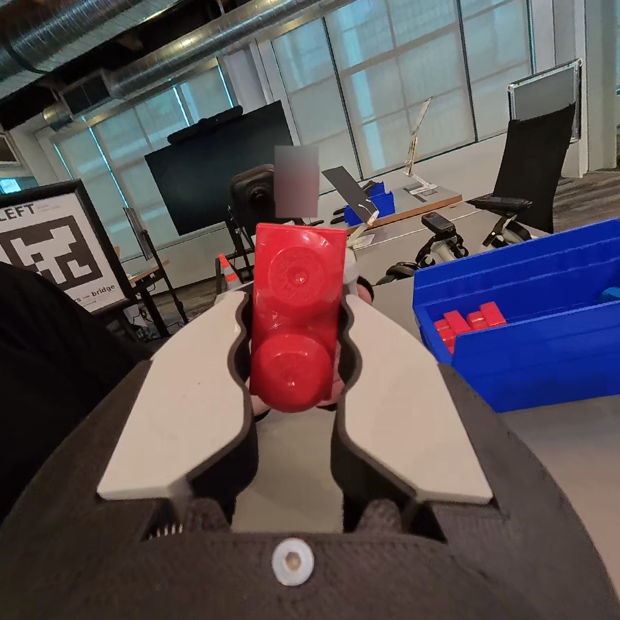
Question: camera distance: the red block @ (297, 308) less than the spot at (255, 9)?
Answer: Yep

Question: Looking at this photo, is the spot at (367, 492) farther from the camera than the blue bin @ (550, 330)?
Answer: Nope

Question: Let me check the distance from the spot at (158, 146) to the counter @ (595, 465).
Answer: 5.68 m

